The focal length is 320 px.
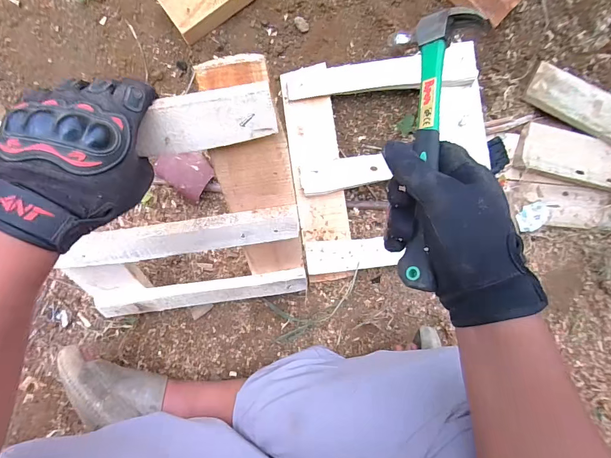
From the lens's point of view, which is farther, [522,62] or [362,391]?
[522,62]

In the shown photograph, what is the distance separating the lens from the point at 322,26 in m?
0.62

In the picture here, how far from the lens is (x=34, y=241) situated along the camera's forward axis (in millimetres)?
225

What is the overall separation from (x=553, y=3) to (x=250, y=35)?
2.001 ft

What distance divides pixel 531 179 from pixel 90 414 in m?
0.82

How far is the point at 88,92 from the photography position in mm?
267

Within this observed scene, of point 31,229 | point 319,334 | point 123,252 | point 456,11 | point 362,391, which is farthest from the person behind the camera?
point 319,334

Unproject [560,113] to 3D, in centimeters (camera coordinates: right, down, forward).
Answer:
(48.9, -22.2, 61.7)

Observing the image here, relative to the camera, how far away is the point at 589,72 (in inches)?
26.70

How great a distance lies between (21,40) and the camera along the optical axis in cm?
62.2

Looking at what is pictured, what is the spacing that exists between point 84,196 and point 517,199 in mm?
687

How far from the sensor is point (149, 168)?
318mm

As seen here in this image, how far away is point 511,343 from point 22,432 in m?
0.71

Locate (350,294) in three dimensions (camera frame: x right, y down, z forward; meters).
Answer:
(0.085, 0.122, 0.601)

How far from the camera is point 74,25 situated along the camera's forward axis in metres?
0.62

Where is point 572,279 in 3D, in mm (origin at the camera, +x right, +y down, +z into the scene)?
(508, 96, 612)

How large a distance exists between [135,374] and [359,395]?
33.5 centimetres

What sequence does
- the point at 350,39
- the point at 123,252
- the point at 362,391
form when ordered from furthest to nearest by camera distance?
the point at 350,39, the point at 123,252, the point at 362,391

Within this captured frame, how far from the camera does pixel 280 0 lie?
0.61 meters

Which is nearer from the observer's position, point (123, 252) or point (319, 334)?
point (123, 252)

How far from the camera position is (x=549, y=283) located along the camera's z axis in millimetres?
616

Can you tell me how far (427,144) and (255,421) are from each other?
0.39 metres

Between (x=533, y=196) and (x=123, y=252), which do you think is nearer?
(x=123, y=252)
